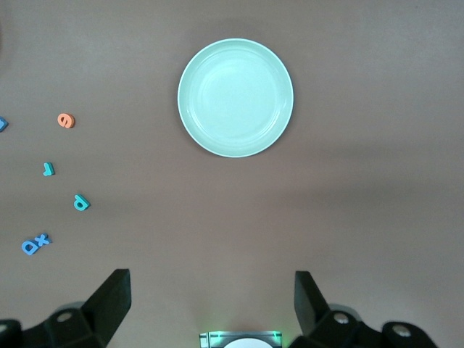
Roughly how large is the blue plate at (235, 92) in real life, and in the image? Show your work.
Physical span ~ 19.7 cm
Opposite edges: (235, 38), (235, 156)
Span in the image = 156 - 38 = 118 px
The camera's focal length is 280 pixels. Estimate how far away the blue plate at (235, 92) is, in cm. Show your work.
Distance = focal length * physical span / span in the image = 280 * 19.7 / 118 = 46.7 cm
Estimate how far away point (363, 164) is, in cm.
53.3
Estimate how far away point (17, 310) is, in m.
0.649
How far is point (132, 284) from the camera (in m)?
0.623
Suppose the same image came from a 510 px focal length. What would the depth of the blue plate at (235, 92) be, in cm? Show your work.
Distance = focal length * physical span / span in the image = 510 * 19.7 / 118 = 85.1 cm
